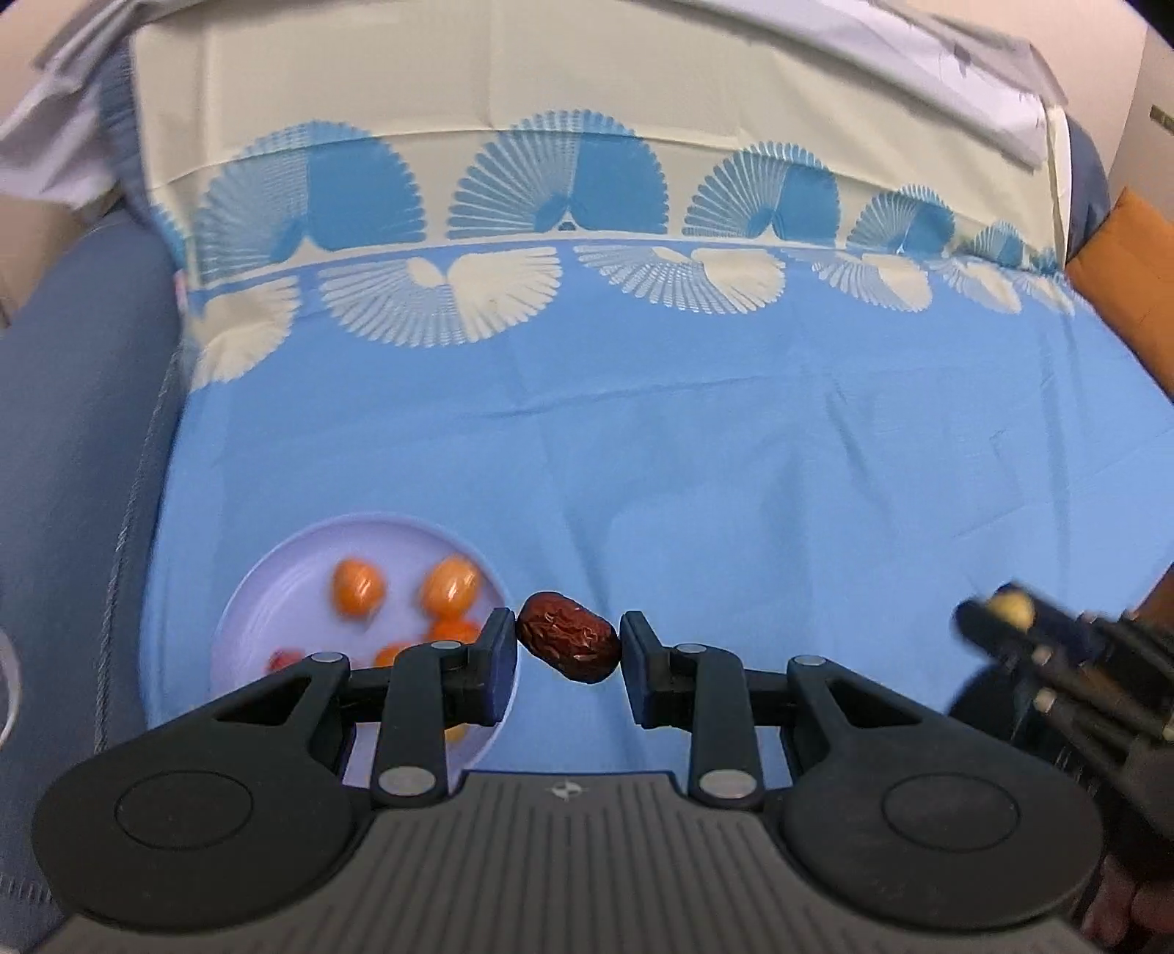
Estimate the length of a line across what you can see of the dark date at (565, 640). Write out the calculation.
Real size ≈ 1.7 cm
Opposite edges: (550, 665), (586, 610)
Size in pixels = √((586 − 550)² + (665 − 610)²) = 66 px
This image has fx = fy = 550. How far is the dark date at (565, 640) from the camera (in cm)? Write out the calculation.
Distance from the camera = focal length × real size ÷ size in pixels = 550 × 1.7 ÷ 66 = 14.2 cm
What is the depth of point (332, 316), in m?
0.532
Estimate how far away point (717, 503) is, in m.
0.418
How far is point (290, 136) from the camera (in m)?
0.429
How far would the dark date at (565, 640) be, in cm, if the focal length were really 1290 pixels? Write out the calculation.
Distance from the camera = focal length × real size ÷ size in pixels = 1290 × 1.7 ÷ 66 = 33.2 cm
